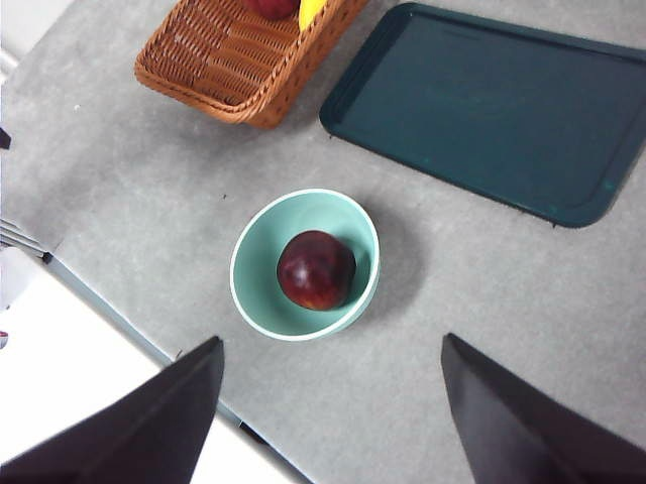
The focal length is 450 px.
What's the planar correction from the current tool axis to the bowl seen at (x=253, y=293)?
63 mm left / 101 mm down.
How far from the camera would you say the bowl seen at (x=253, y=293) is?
368 mm.
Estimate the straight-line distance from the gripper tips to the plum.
209 mm.
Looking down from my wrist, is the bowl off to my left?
Yep.
